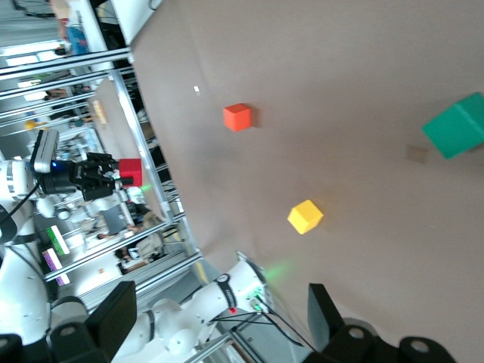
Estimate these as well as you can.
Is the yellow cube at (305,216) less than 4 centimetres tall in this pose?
No

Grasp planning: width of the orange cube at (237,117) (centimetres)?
7.0 centimetres

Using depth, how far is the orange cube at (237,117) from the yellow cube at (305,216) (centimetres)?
29.2 centimetres

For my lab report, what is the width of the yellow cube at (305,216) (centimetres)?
7.0 centimetres

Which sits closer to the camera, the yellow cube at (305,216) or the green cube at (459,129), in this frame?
The green cube

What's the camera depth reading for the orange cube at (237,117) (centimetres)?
72.7 centimetres

